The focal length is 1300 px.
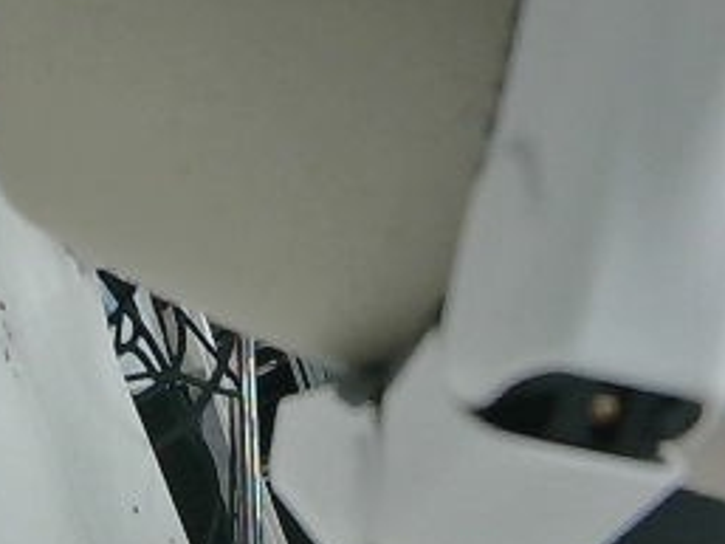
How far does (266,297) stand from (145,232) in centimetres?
1.4

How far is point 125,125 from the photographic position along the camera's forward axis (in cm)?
11.6

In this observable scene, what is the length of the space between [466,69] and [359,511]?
0.038 meters

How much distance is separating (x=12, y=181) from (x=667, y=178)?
2.84 inches

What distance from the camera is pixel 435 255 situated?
10.8 centimetres

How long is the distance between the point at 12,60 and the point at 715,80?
71 mm

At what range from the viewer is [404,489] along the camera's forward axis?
103 mm

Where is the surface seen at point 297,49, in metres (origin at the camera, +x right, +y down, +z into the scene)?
(-0.005, -0.019, 0.108)

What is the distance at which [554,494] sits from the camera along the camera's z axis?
0.311ft

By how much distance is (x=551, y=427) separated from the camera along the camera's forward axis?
0.089 meters

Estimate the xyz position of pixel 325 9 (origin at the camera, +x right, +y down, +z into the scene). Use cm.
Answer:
(-0.3, -2.2, 10.6)

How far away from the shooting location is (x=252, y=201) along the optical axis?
112mm

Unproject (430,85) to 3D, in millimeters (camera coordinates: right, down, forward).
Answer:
(5, -15, 104)

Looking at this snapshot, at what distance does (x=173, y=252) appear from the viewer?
121 mm

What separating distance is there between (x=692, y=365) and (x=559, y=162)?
15mm

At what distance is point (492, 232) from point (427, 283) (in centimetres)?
2.2

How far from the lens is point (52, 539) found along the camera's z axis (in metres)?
0.459

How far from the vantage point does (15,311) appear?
0.481 metres
